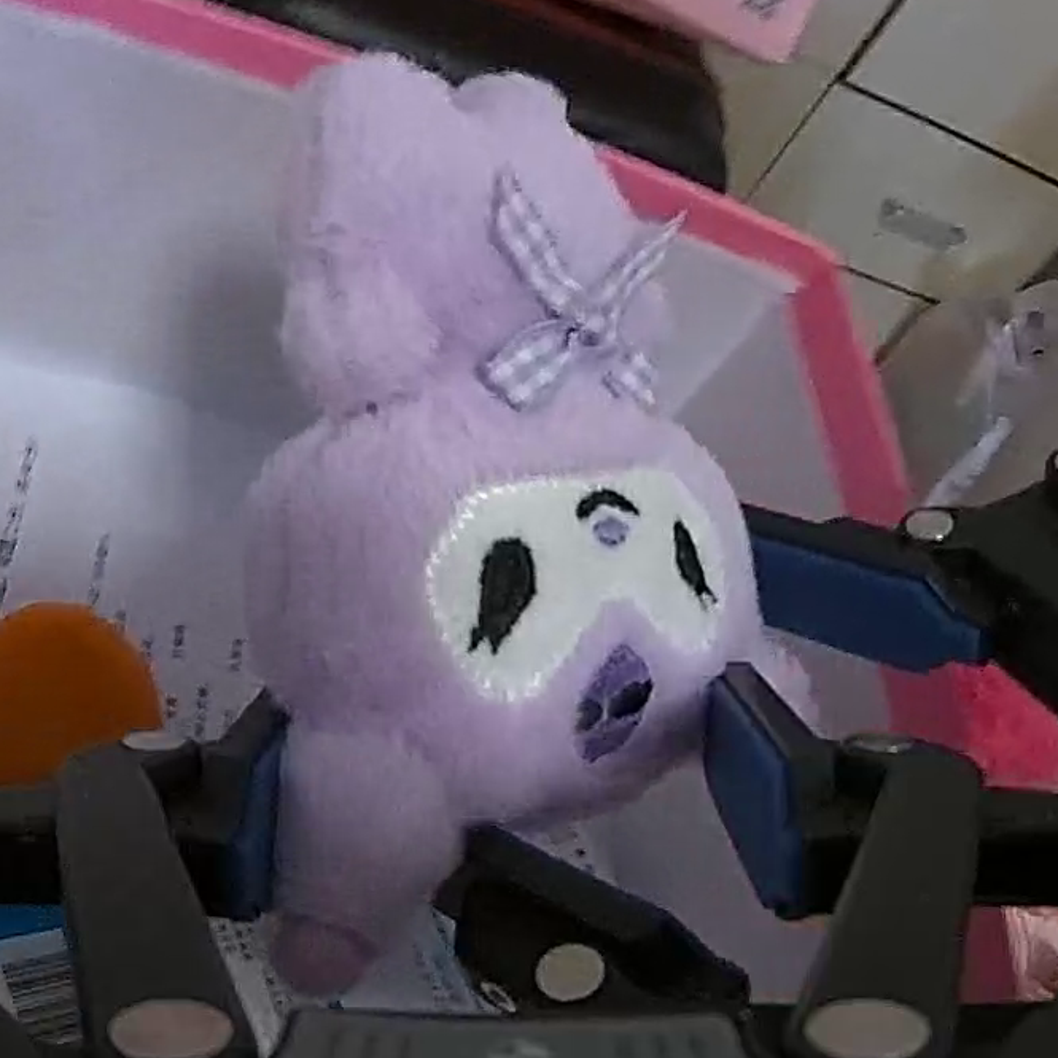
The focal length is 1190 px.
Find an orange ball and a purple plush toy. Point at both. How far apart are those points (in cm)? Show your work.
Orange ball: pixel (53, 684), depth ≈ 18.1 cm
Purple plush toy: pixel (497, 606), depth ≈ 13.4 cm
Offset across the image ≈ 7.6 cm
Depth offset = 18.1 - 13.4 = 4.7 cm
Total distance = sqrt(offset across the image^2 + depth offset^2) = sqrt(7.6^2 + 4.7^2) = 8.9 cm
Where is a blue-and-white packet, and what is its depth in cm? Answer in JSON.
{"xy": [18, 964], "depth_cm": 16.9}
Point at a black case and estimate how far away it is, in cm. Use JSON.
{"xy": [479, 16], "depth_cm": 73.0}
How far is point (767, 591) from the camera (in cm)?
17.5
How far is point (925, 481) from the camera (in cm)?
115.4
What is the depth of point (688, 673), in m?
0.14
